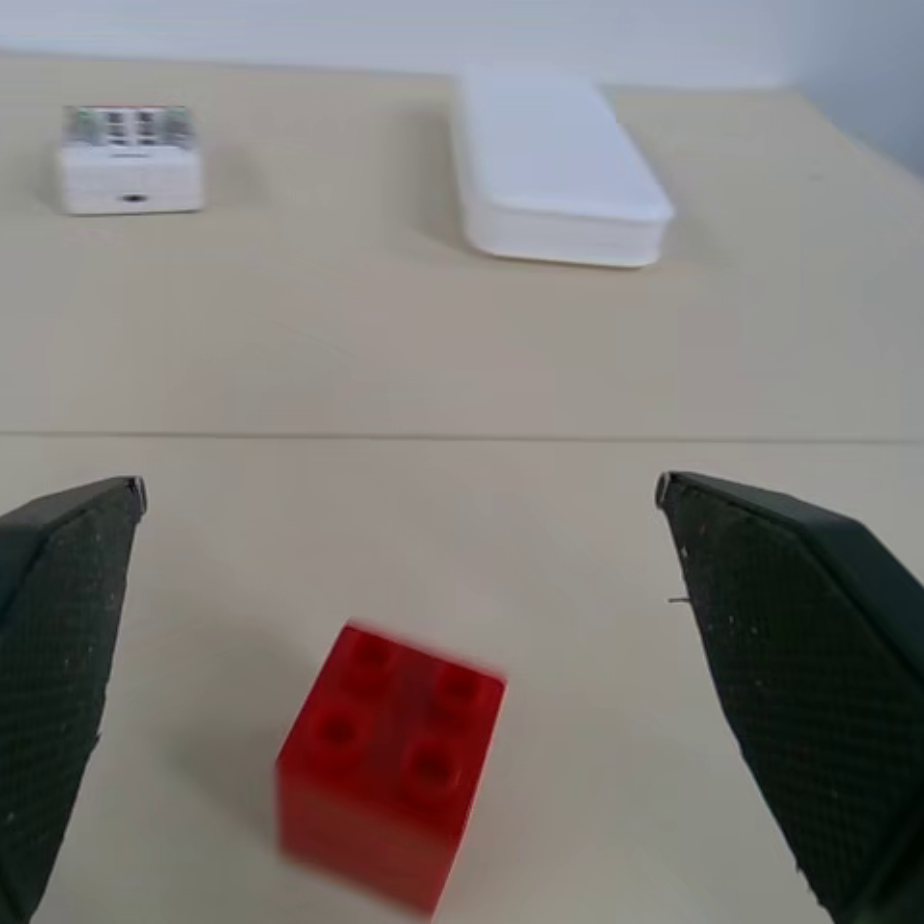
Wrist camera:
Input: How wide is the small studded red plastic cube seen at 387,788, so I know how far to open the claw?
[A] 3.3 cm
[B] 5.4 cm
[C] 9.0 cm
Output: A
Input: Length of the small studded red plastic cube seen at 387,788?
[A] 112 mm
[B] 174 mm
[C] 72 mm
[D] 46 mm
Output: D
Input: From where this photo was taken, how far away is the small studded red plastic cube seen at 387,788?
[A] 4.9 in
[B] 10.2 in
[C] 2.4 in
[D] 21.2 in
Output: A
